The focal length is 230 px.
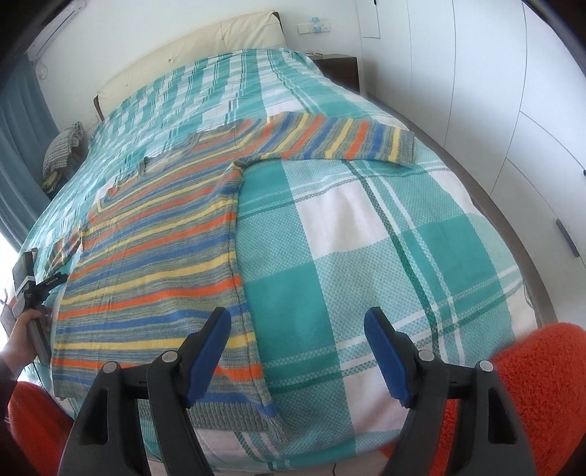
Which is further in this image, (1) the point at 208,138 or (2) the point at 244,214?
(1) the point at 208,138

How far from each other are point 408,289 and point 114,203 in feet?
1.804

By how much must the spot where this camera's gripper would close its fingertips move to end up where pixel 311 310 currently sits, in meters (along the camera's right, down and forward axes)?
(0.011, 0.009, 0.044)

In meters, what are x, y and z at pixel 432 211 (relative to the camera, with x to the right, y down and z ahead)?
(0.139, -0.041, 0.199)

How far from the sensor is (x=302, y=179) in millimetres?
263

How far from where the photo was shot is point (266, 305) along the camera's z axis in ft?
0.597

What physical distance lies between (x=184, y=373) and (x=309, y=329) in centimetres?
11.4

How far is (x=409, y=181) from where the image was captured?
231 mm

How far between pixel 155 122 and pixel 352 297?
1242 mm

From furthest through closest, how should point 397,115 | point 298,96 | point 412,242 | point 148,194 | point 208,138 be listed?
point 397,115, point 298,96, point 208,138, point 148,194, point 412,242

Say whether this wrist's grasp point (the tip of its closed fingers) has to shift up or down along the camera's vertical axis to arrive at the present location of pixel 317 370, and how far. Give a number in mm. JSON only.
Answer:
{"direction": "down", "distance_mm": 51}

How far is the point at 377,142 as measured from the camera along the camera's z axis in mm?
280

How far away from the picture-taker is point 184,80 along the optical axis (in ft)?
3.378

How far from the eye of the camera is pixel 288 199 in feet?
0.813

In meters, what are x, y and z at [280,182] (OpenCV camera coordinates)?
(-0.019, -0.085, 0.269)

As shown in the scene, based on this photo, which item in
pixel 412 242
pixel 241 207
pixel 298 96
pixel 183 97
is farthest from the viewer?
pixel 183 97

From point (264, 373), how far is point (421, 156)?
320 millimetres

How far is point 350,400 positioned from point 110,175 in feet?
2.530

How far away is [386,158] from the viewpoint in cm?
25.8

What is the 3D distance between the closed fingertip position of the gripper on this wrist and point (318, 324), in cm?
4.5

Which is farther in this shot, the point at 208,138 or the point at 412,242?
the point at 208,138

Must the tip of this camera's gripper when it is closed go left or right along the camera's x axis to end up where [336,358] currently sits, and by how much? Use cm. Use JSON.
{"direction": "right", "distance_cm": 2.9}

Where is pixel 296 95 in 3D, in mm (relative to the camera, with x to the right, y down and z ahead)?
(2, -377, 452)

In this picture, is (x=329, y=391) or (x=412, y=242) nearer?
(x=329, y=391)

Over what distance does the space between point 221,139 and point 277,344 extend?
389mm

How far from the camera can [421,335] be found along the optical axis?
0.143 meters

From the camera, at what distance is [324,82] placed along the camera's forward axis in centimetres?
52.4
